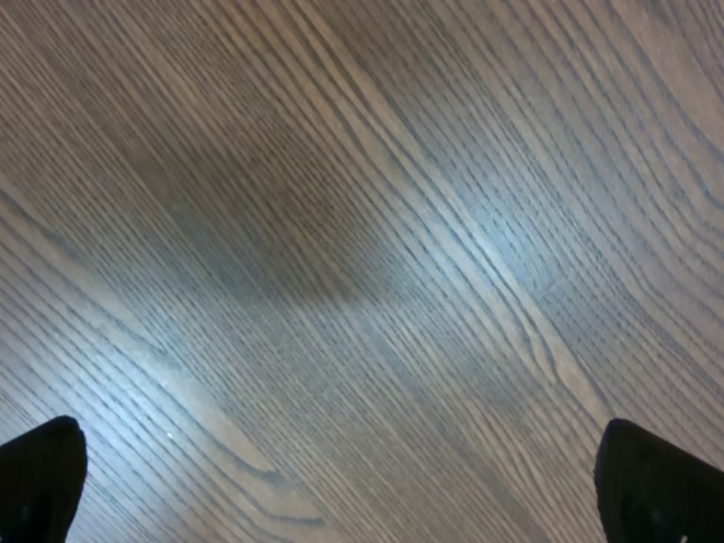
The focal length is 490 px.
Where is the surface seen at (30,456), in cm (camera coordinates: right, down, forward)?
(-5.2, 2.9, 7.3)

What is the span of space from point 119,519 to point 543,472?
0.236 meters

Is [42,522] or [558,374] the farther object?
[558,374]

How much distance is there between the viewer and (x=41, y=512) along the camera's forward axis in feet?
0.247

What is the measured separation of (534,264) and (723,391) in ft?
0.422

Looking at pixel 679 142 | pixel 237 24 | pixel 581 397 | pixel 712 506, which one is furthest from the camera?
pixel 581 397

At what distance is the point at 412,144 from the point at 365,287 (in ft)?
0.235

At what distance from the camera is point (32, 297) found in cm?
23.2

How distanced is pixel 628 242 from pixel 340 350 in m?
0.152

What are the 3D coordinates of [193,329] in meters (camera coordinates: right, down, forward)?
(-0.085, 0.029, 0.241)

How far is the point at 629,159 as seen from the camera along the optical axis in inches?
9.40

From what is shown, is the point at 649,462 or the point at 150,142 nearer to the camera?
the point at 649,462

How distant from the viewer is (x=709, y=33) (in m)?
0.229

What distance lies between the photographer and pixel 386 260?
241mm

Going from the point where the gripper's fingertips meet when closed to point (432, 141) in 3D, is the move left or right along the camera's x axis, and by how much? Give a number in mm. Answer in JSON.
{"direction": "right", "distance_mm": 39}

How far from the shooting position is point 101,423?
0.816 feet

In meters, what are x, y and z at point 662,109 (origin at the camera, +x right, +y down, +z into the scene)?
(0.140, -0.076, 0.235)

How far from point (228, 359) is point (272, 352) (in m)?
0.023

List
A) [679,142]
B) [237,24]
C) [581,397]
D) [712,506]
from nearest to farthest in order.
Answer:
[712,506]
[237,24]
[679,142]
[581,397]

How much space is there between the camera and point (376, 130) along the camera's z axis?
0.746 ft

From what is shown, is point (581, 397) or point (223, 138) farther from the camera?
point (581, 397)

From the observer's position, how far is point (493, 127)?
23.1cm

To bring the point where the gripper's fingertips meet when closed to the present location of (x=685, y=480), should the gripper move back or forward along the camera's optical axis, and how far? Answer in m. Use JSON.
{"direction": "back", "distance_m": 0.023}

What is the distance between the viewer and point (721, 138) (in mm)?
240

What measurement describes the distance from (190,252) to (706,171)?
0.825ft

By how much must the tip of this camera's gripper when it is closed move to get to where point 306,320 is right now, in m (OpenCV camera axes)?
(-0.021, -0.009, 0.150)

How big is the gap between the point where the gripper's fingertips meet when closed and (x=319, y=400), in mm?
163
